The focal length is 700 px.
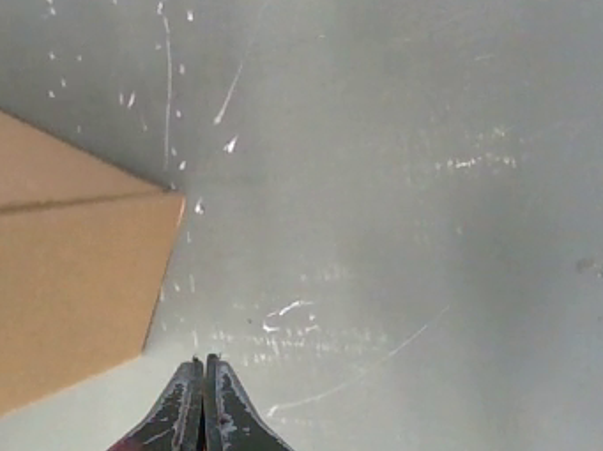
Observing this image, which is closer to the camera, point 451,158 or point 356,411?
point 451,158

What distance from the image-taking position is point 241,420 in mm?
106

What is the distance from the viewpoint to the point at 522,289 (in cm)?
17.8

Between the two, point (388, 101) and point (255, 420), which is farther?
point (388, 101)

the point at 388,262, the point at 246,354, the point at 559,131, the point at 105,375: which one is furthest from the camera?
the point at 105,375

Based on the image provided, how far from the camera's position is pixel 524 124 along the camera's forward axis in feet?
0.567

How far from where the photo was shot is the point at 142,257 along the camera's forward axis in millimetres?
207

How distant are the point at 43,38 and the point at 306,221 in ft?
0.376

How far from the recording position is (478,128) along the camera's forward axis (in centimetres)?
17.7

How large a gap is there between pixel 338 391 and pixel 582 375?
6.6 centimetres

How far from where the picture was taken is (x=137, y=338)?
228mm

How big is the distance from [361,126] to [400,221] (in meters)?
0.027

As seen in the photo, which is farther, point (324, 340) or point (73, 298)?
point (324, 340)

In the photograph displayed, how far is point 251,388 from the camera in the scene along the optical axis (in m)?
0.217

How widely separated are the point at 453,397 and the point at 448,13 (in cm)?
9.8

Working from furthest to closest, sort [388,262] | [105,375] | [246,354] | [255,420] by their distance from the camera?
[105,375] > [246,354] > [388,262] > [255,420]

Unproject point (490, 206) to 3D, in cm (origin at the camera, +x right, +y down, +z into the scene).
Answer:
(4.6, -0.4, 17.9)

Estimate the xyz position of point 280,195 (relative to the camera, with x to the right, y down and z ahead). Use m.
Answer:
(-0.006, -0.008, 0.203)

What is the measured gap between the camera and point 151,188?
21.3 centimetres

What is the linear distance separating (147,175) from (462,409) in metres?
0.119

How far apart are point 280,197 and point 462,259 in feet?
0.177

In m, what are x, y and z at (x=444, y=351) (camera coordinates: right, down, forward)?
(0.038, 0.034, 0.189)

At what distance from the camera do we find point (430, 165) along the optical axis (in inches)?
7.23
